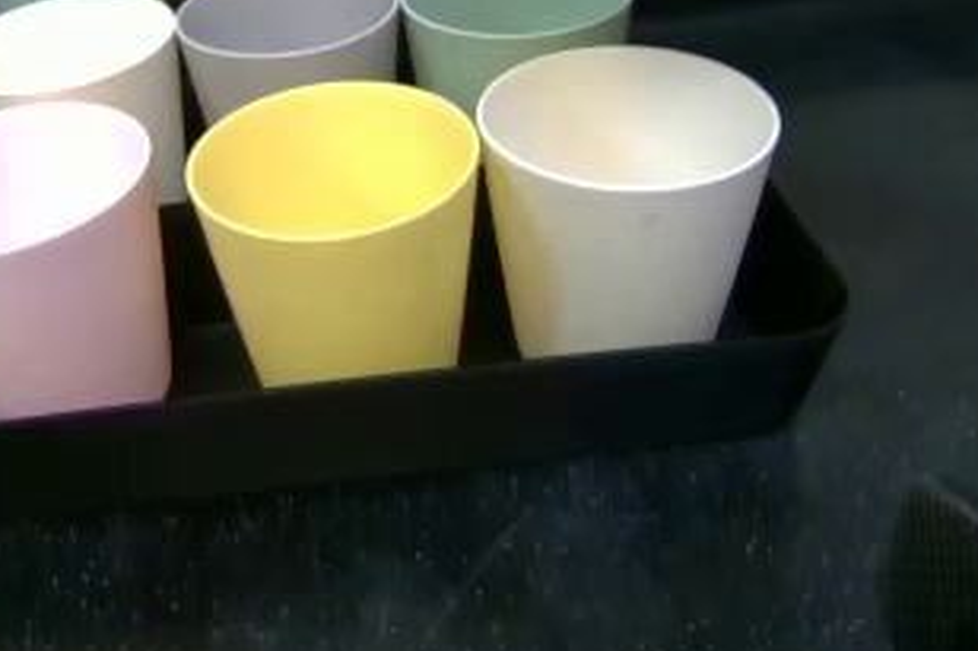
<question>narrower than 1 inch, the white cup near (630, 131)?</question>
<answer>no</answer>
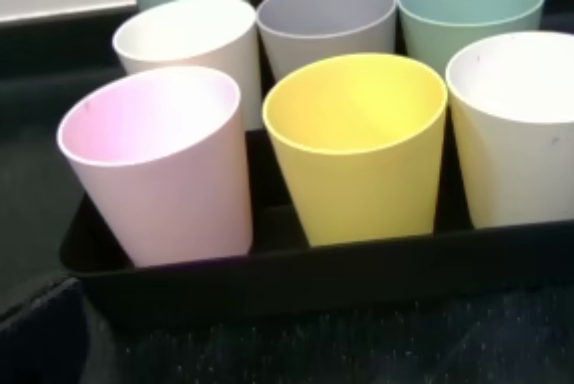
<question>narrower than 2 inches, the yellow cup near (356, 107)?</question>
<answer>no</answer>
